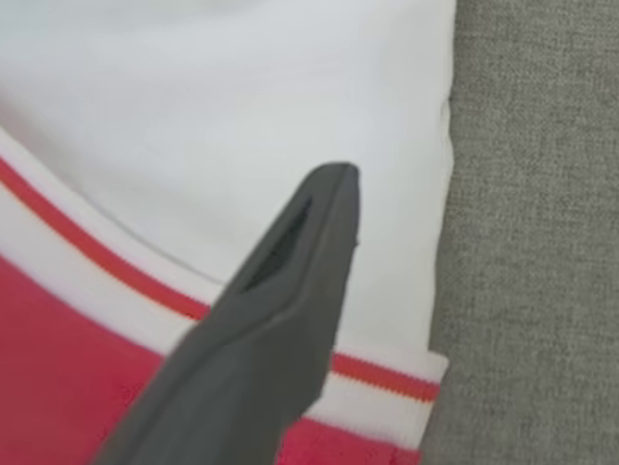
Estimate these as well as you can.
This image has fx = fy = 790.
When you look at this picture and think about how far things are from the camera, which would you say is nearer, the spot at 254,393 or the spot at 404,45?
spot at 254,393
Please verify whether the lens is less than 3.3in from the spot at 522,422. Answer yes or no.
No.
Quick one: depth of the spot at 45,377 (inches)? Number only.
6.9
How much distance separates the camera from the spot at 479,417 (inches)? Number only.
6.4
